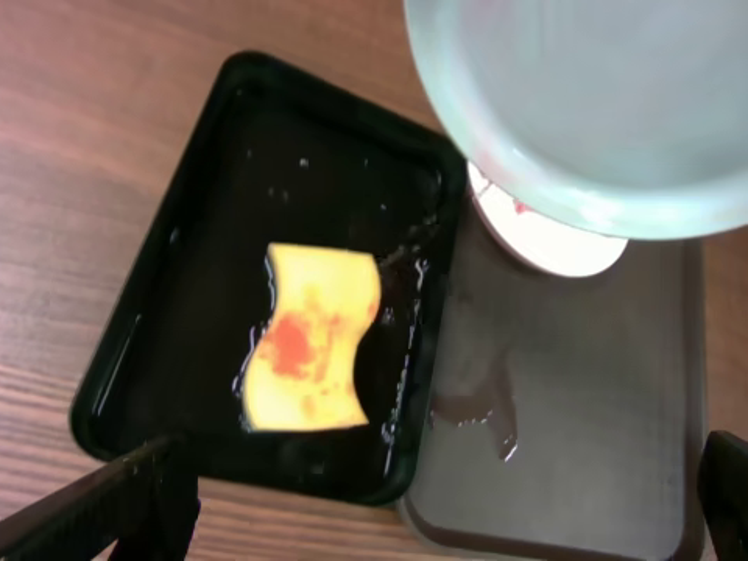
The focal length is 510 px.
Which lies nearer to the arm's fingertips, the yellow sponge or the tray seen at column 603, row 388?
=> yellow sponge
